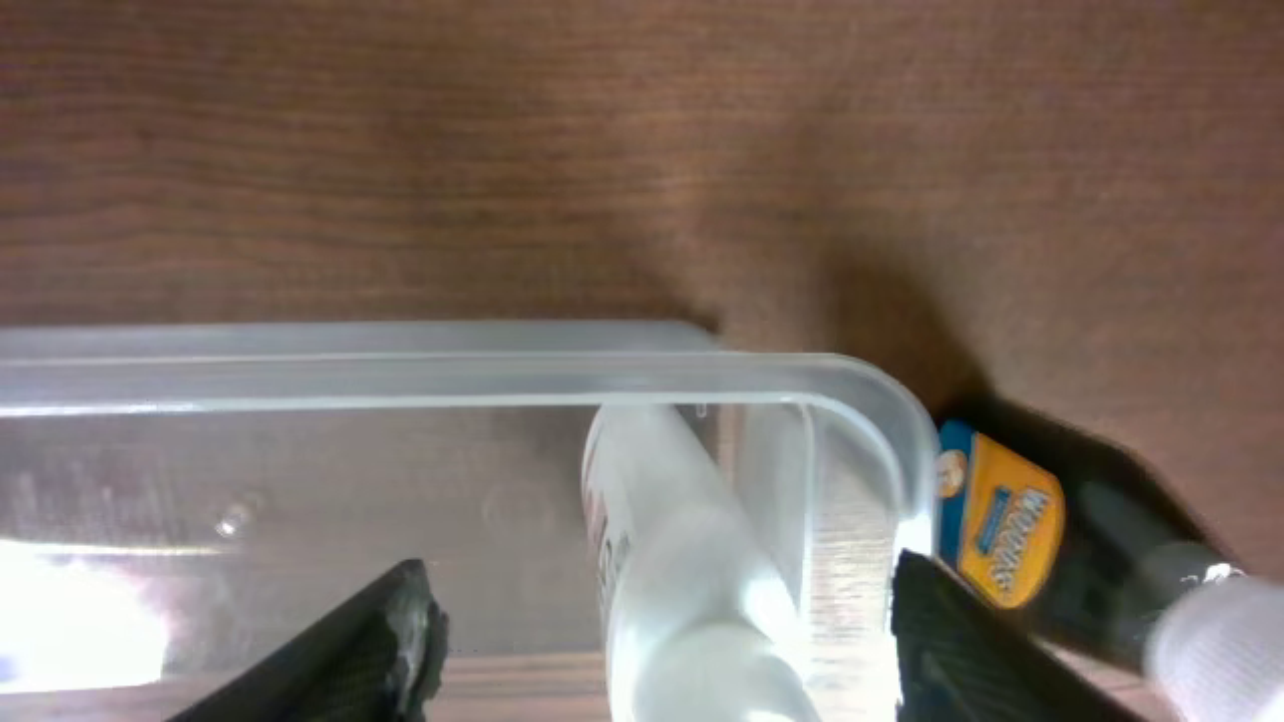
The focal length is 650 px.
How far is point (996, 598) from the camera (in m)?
0.162
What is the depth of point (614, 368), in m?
0.099
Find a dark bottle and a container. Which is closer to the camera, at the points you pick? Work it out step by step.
Dark bottle: at (1072, 542), depth ≈ 14.3 cm
Container: at (243, 462), depth ≈ 19.3 cm
Comparison: 14.3 < 19.3
Closer: dark bottle
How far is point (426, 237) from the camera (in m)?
0.183
